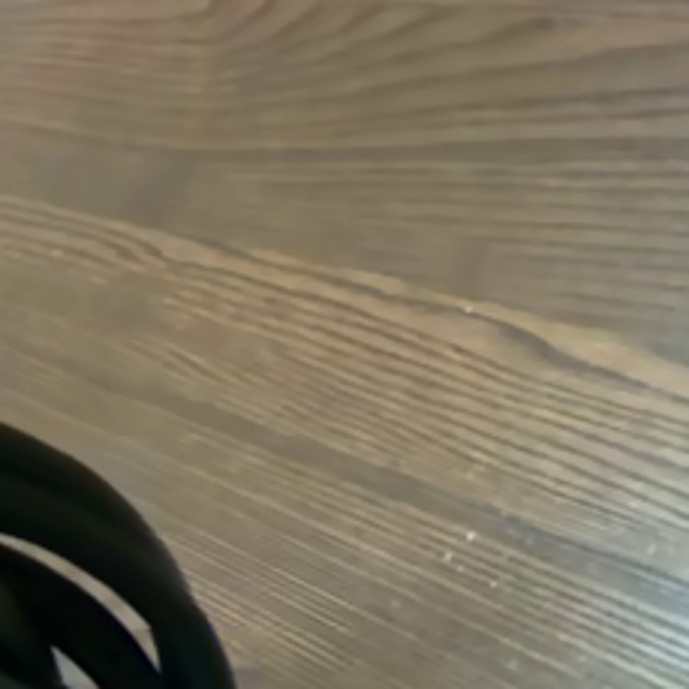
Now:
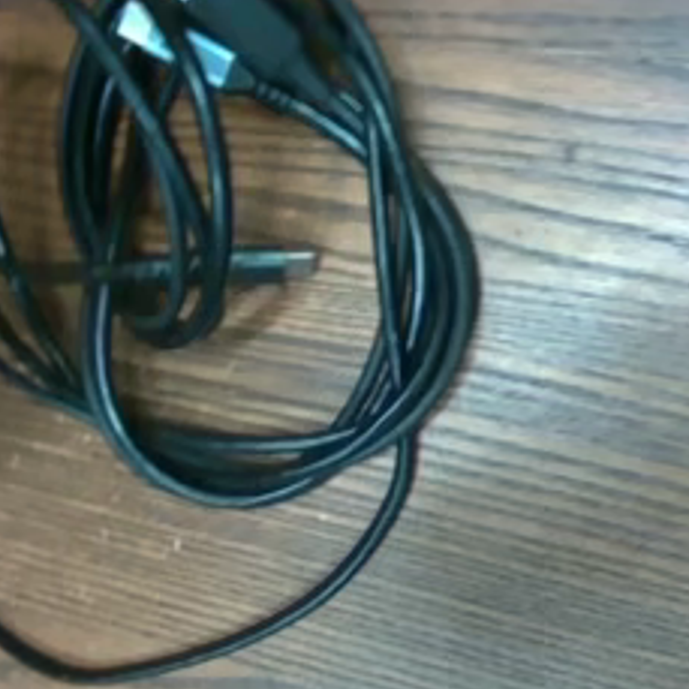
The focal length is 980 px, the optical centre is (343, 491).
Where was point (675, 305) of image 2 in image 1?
out of view
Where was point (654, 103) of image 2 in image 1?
out of view
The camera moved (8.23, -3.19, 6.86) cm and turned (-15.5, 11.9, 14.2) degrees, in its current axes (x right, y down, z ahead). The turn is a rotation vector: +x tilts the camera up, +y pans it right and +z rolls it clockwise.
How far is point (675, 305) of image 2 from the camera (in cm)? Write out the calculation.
Same point in image 1: out of view, so can't triangulate
Depth by eye ≈ 22.2 cm
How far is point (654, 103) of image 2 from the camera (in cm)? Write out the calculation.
Same point in image 1: out of view, so can't triangulate
Depth by eye ≈ 21.7 cm
